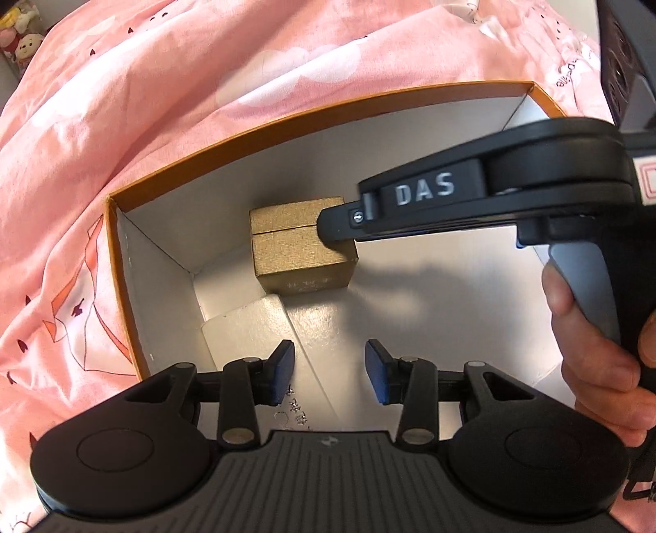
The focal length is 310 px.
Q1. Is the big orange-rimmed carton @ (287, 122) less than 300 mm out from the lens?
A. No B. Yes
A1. B. Yes

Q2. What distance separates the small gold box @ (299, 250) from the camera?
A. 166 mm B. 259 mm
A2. A. 166 mm

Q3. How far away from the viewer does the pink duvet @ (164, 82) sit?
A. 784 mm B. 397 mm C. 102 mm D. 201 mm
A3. D. 201 mm

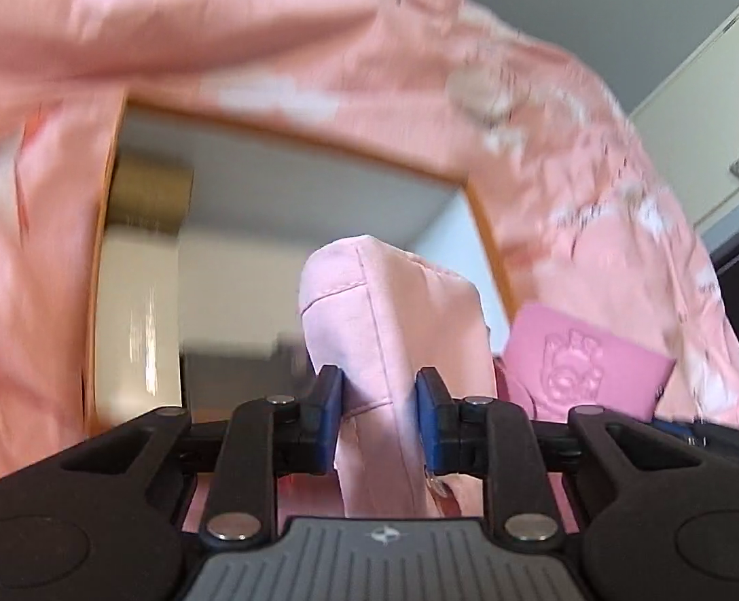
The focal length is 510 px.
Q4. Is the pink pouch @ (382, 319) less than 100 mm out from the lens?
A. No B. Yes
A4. A. No

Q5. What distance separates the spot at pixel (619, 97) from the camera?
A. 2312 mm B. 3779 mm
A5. A. 2312 mm

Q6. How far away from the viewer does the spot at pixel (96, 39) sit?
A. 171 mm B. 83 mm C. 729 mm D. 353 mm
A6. D. 353 mm

